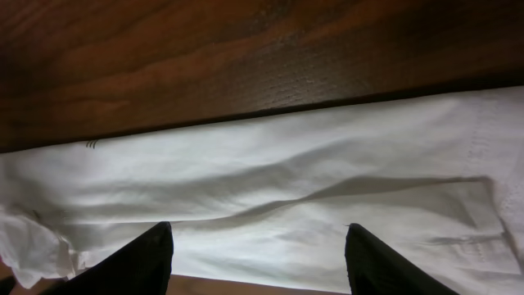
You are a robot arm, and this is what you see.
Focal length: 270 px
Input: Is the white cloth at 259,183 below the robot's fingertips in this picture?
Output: no
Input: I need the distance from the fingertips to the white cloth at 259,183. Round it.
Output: 0.10 metres
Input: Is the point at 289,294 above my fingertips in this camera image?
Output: no
